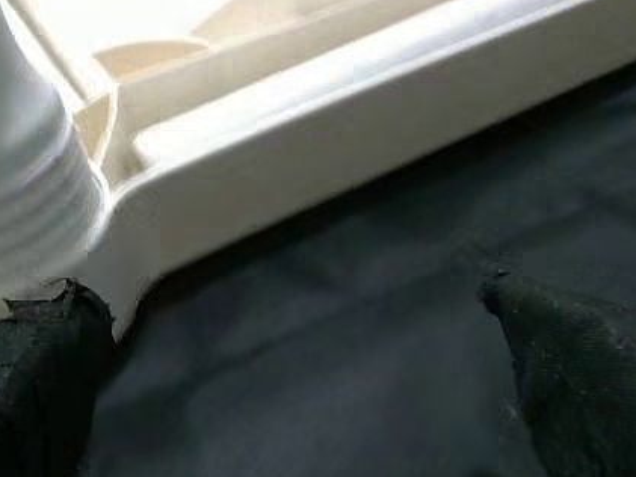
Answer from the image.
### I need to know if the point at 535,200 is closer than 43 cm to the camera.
Yes

